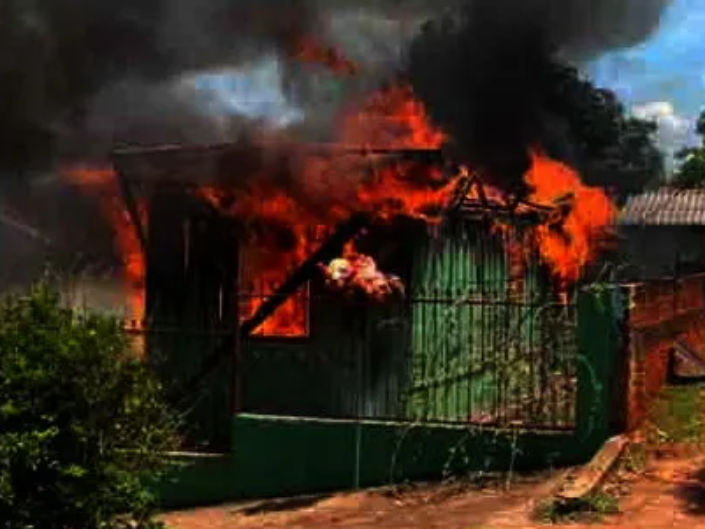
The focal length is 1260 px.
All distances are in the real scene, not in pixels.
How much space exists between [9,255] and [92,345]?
8918mm

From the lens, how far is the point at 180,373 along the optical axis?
12.2 m

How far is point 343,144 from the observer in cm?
1365

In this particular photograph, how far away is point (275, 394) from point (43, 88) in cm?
584

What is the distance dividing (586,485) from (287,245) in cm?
518

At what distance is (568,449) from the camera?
9.74 m

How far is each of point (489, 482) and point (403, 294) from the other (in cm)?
257

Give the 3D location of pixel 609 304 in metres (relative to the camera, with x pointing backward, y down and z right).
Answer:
(-9.68, 0.32, 1.99)

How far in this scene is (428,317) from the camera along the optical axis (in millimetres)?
11411

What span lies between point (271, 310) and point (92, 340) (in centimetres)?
436

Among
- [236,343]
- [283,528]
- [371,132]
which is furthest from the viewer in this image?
[371,132]

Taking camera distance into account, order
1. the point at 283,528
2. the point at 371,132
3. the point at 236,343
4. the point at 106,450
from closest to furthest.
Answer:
1. the point at 106,450
2. the point at 283,528
3. the point at 236,343
4. the point at 371,132

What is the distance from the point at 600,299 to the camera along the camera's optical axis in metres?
9.64

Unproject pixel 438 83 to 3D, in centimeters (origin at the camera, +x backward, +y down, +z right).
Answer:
(-1491, -214, 102)

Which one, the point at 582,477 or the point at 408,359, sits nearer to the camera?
the point at 582,477

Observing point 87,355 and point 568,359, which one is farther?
point 568,359

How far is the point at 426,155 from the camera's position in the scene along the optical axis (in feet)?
40.9

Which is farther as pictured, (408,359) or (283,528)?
(408,359)

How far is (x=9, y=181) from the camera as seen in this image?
16.0 m

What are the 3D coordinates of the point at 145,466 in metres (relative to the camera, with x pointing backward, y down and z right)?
(-7.75, 1.20, -1.22)

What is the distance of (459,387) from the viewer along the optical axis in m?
11.4

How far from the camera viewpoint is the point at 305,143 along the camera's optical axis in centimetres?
1370

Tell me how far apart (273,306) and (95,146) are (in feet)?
15.6
